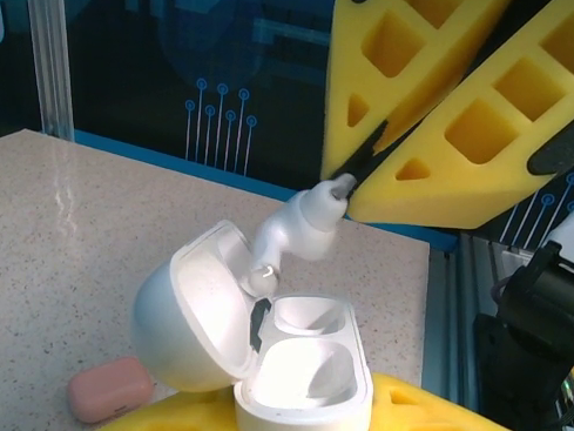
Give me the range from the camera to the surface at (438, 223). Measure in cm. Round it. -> 11
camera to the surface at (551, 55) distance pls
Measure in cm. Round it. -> 9
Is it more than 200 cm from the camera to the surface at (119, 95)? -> no
